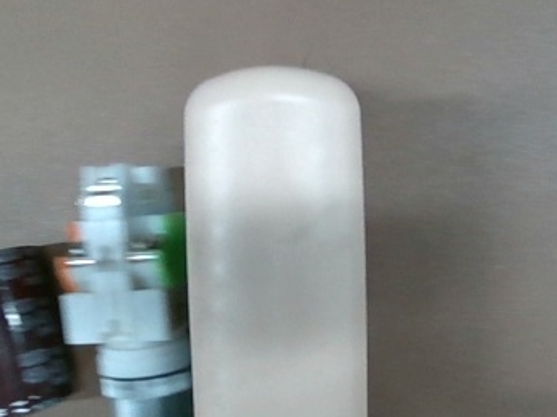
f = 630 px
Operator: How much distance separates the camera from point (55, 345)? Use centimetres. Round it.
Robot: 18 centimetres.
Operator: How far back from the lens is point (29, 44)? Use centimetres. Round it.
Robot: 20 centimetres.
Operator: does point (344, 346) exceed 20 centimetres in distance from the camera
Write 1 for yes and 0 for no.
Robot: 0
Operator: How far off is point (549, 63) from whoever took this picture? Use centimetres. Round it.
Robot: 17 centimetres.
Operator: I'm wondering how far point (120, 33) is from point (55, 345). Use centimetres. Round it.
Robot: 9 centimetres.
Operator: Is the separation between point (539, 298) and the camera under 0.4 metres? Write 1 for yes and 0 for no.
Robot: 1
